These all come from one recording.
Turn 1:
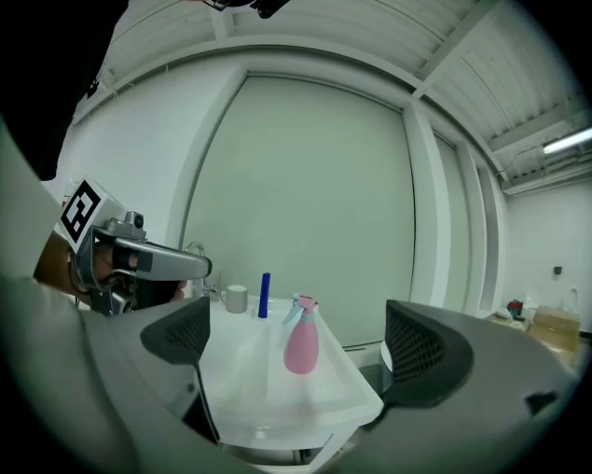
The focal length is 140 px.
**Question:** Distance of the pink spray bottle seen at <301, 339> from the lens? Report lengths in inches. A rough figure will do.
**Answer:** 11

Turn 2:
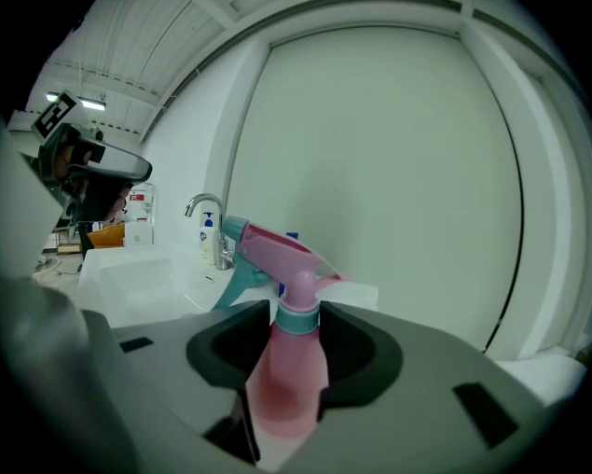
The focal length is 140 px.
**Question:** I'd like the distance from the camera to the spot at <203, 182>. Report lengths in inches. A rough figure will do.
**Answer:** 23

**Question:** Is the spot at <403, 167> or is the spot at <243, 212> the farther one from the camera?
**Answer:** spot at <243, 212>

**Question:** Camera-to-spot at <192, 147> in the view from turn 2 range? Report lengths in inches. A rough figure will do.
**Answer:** 25

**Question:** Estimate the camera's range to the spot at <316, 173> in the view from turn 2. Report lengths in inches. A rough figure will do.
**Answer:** 21

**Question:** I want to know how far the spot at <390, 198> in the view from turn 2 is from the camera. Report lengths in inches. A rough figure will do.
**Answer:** 17

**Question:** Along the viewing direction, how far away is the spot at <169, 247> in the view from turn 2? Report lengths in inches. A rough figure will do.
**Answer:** 25

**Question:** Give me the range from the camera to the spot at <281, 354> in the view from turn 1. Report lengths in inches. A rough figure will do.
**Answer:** 12

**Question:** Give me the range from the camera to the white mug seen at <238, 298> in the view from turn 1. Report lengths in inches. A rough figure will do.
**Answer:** 19

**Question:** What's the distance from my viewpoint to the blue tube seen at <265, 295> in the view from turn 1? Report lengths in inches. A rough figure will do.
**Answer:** 20

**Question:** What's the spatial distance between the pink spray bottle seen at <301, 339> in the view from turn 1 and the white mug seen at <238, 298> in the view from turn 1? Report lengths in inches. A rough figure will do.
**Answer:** 12

